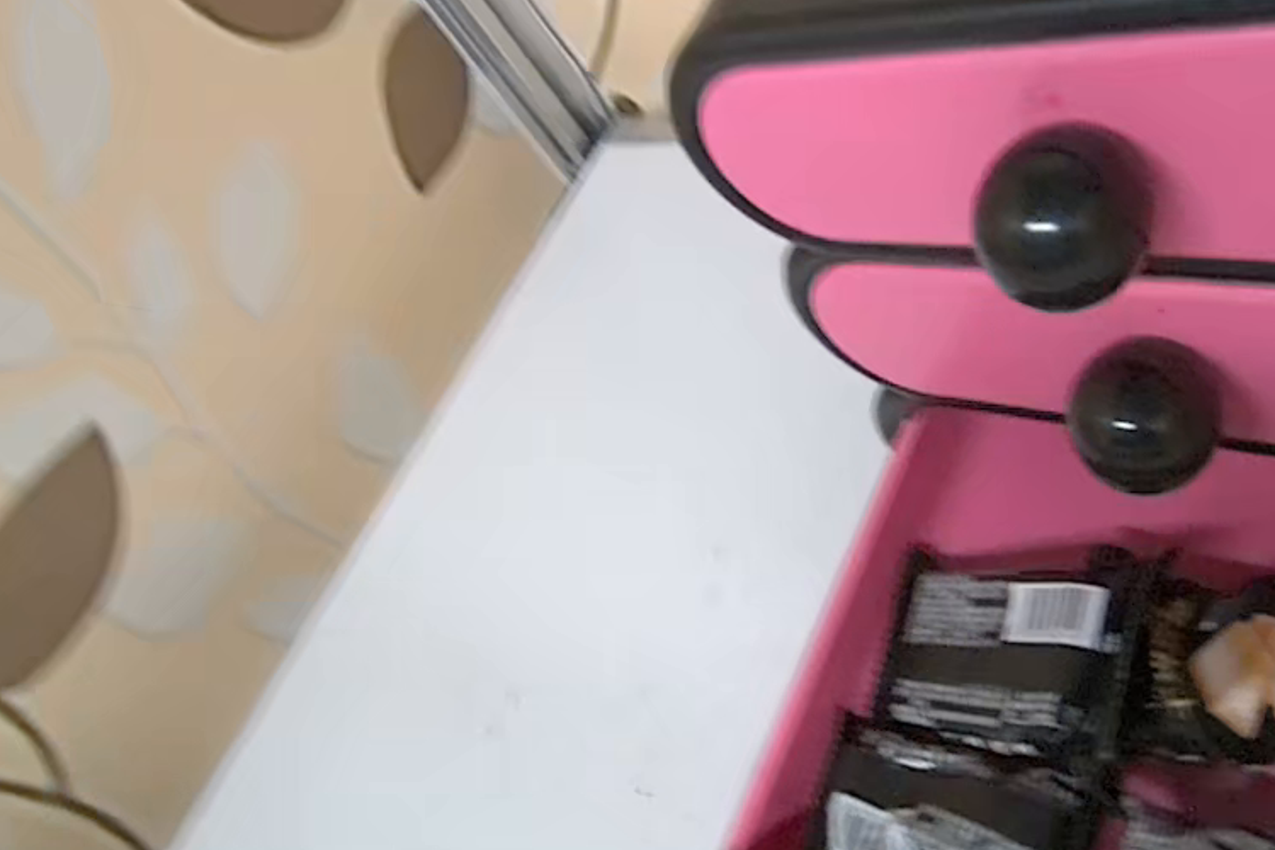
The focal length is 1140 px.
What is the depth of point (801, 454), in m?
0.414
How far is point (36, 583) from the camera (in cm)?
49.5
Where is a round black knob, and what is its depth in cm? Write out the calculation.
Pixel: (1066, 196)
Edge pixels: (974, 219), (1148, 219)
Size in the image = 1148 - 974 = 174 px
True size ≈ 2.8 cm
Depth = focal length · true size / size in the image = 1140 · 2.8 / 174 = 18.3 cm
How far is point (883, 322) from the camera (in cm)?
28.4
